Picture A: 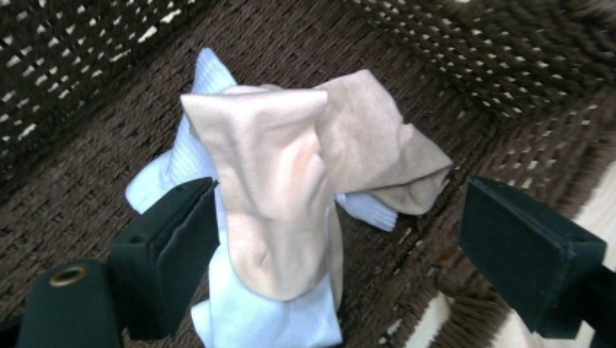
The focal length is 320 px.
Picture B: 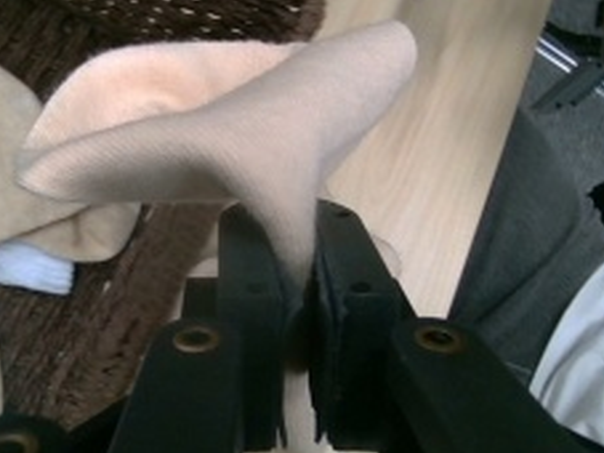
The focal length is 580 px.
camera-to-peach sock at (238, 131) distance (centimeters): 9.2
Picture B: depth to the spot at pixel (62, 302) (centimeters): 26.0
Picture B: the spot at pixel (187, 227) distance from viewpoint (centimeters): 18.8
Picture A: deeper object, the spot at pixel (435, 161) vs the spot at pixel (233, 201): spot at pixel (435, 161)
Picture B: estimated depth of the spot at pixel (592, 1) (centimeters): 151.4
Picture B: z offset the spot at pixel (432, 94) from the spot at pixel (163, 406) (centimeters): 33.0
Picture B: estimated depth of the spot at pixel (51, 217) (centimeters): 24.5
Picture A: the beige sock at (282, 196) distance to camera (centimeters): 18.5
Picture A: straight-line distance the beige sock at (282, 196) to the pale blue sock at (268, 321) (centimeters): 7.9
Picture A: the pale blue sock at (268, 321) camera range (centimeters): 19.3
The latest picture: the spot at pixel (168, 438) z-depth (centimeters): 5.5
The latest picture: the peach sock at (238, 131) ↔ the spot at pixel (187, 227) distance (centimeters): 10.1
